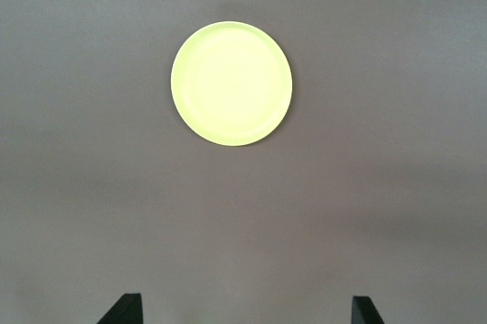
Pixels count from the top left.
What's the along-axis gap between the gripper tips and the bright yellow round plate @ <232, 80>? Approximately 16.2 in.
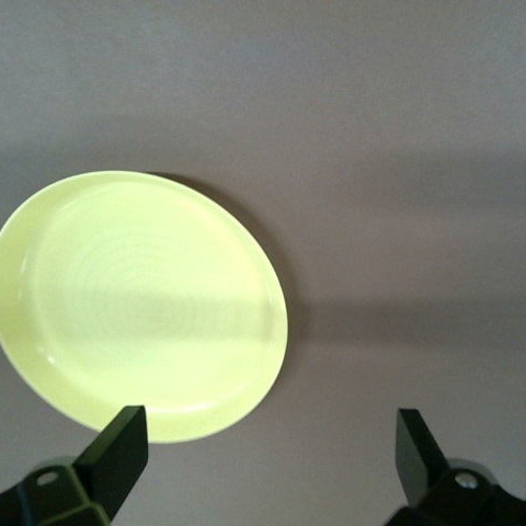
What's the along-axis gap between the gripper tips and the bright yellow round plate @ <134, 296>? Approximately 4.4 in.
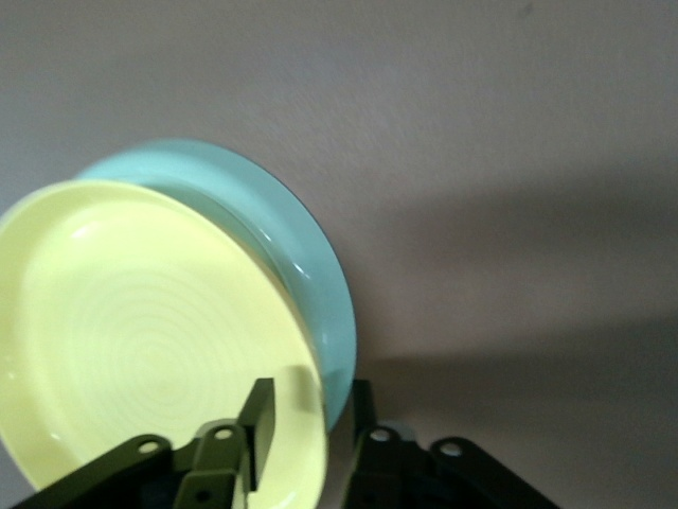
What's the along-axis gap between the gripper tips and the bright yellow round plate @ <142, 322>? Approximately 1.3 in.
